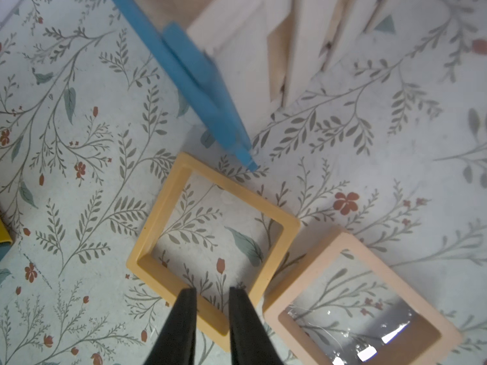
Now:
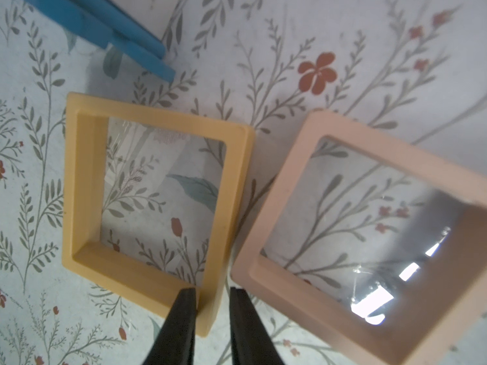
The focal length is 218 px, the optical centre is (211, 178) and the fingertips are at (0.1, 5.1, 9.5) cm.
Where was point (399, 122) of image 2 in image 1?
[387, 250]
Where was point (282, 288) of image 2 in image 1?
[293, 334]
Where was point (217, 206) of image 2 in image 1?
[265, 267]
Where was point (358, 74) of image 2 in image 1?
[370, 213]
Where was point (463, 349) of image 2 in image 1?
out of view
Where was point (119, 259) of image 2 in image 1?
[167, 275]
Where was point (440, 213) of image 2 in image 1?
[401, 313]
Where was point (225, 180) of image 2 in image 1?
[275, 251]
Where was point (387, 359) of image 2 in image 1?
out of view
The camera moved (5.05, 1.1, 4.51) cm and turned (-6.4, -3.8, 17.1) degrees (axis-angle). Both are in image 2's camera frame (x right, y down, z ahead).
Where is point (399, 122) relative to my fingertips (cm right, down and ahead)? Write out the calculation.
Same point in image 1: (387, 250)
Lens distortion: small, but non-square pixels can throw off triangulation
Estimated depth ≈ 7.9 cm
Right of the camera = (x - centre x) · depth / focal length = (399 - 211) · 7.9 / 218 = 6.8 cm
Down from the camera = (y - centre y) · depth / focal length = (122 - 178) · 7.9 / 218 = -2.0 cm
From the fingertips = (right, down, depth) - fingertips = (6.8, -2.0, 7.9) - (0.1, 5.1, 9.5) = (6.7, -7.1, -1.6) cm
Is that point where the fingertips would close? no
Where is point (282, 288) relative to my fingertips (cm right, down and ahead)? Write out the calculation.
Same point in image 1: (293, 334)
Lens distortion: small
Corrected for the turn = (293, 334) rotated by (6.4, 3.8, -17.1) degrees = (342, 273)
Disparity in x = 342 - 282 = 60 px
Pixels from centre = 342 - 211 = 131 px
Depth = (focal length · move right - pixels from centre · move ahead) / disparity = (218 · 5.05 - 131 · 4.51) / 60 = (1100.9 - 590.81) / 60 = 510.09 / 60 = 8.5 cm
Right of the camera ≈ 2.7 cm
Down from the camera ≈ 4.0 cm
From the fingertips = (right, down, depth) - fingertips = (2.7, 4.0, 8.5) - (0.1, 5.1, 9.5) = (2.6, -1.1, -1.0) cm
Is that point where the fingertips would close? maybe
